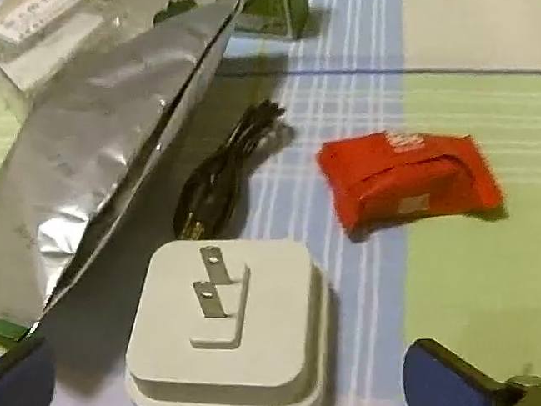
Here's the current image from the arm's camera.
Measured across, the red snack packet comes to 3.5 cm.
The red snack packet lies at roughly 23.6 cm from the camera.
